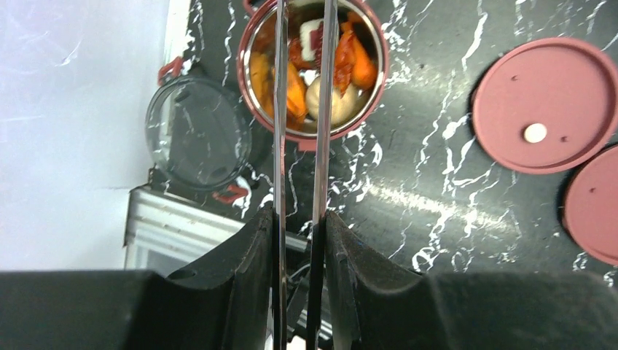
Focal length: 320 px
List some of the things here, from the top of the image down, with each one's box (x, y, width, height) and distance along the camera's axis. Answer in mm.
1. red cooking pot: [236, 0, 152, 152], 315 mm
2. white food piece: [300, 19, 24, 42], 339 mm
3. orange carrot: [352, 36, 26, 54], 326 mm
4. pink plate: [472, 38, 146, 136], 339 mm
5. orange carrot: [286, 62, 22, 61], 374 mm
6. white food piece: [305, 77, 54, 48], 358 mm
7. glass pot lid: [146, 77, 105, 113], 431 mm
8. white round piece: [523, 123, 24, 21], 344 mm
9. pink plate: [563, 147, 55, 118], 359 mm

